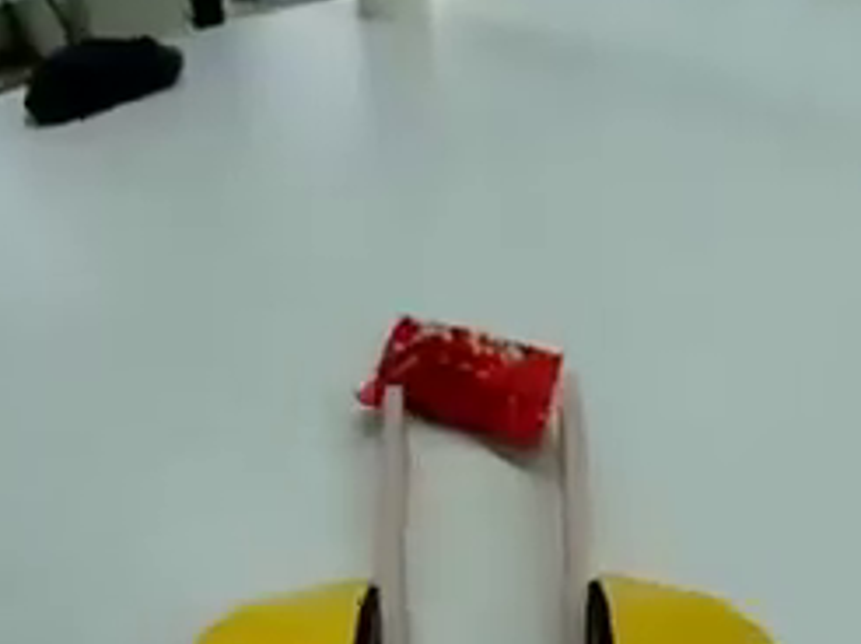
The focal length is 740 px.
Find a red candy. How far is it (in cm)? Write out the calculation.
Location: (467, 379)
Edges: (383, 357), (552, 405)
Size in the image = sqrt((552 - 383)**2 + (405 - 357)**2) = 176 px
True size ~ 3.9 cm
Distance = focal length * true size / size in the image = 740 * 3.9 / 176 = 16.4 cm
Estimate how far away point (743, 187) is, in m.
0.269
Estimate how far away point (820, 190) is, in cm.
26.5
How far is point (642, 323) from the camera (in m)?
0.197
